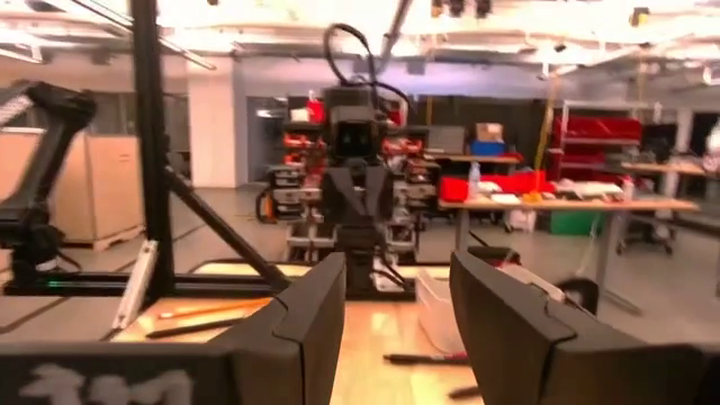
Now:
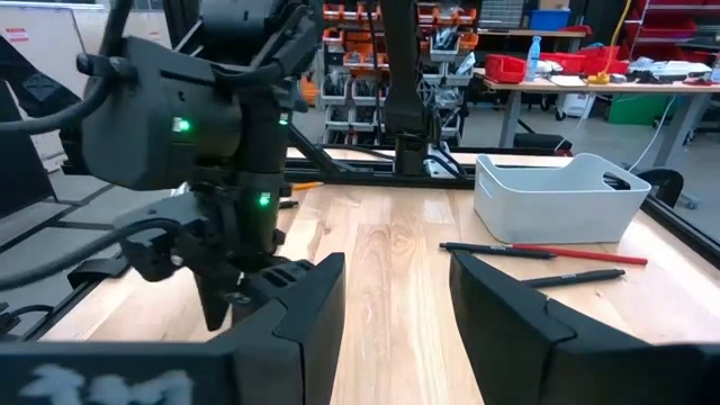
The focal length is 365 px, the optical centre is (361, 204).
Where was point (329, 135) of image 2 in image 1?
[289, 251]
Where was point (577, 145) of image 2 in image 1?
[525, 256]
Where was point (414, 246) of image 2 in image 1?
[360, 359]
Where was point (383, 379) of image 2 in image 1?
out of view
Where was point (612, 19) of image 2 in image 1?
[535, 148]
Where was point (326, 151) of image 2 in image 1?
[279, 267]
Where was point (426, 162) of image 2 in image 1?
[373, 277]
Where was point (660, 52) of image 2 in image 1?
[578, 175]
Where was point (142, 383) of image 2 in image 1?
on the gripper
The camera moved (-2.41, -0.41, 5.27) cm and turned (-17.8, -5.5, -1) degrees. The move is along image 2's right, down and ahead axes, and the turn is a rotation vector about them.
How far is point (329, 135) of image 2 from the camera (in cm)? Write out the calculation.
In image 1: (289, 251)
Lens distortion: small
Corrected for the turn = (289, 251) rotated by (17.8, 5.5, 1) degrees = (325, 136)
Shift in x = 325 - 329 = -4 px, too small to triangulate
Estimated depth: about 238.3 cm
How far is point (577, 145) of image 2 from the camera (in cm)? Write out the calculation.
In image 1: (525, 256)
Lens distortion: small
Corrected for the turn = (525, 256) rotated by (17.8, 5.5, 1) degrees = (570, 145)
Shift in x = 570 - 577 = -7 px, too small to triangulate
Estimated depth: about 321.7 cm
